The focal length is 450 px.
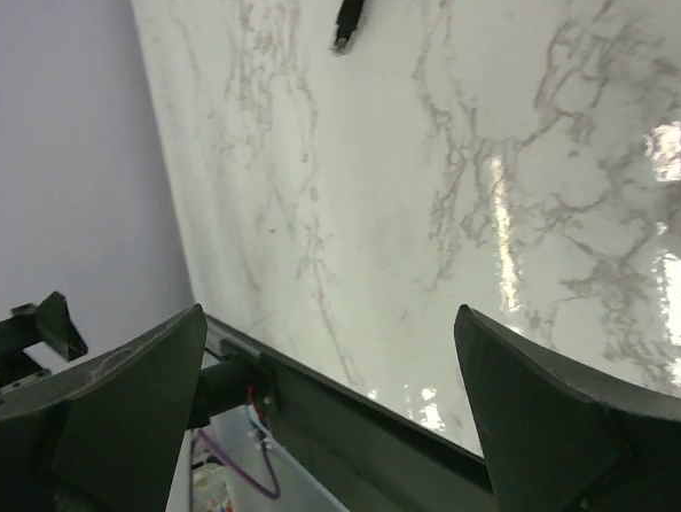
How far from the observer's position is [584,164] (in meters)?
0.178

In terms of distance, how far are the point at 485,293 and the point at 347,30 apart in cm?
17.5

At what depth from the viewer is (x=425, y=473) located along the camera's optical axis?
1.033ft

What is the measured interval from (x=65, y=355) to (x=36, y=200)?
1.413 ft

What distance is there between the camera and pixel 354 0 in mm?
255

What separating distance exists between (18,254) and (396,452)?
70.5 centimetres

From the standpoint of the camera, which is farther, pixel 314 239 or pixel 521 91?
pixel 314 239

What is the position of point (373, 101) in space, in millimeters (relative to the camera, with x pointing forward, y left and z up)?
(278, -20, 96)

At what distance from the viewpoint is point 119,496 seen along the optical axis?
0.091 meters

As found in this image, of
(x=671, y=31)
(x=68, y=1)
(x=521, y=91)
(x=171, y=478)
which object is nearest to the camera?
(x=171, y=478)

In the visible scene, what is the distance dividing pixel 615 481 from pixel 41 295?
2.858 feet

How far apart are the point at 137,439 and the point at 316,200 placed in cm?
28.0

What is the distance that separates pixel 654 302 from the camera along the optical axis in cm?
16.8

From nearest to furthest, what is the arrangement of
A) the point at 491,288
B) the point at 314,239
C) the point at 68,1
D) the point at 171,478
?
the point at 171,478, the point at 491,288, the point at 314,239, the point at 68,1

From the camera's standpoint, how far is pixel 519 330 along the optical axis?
223mm

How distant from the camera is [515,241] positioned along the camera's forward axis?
0.702ft

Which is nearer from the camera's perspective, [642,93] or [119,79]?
[642,93]

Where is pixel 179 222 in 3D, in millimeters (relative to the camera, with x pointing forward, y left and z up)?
(791, 286, 60)

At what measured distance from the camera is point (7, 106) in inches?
27.62

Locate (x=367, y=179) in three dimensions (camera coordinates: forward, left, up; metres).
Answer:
(0.301, -0.018, 0.051)

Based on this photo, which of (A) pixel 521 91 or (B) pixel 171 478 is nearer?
(B) pixel 171 478

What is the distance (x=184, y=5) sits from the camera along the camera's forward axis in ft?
1.740

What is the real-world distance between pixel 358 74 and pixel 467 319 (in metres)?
0.200
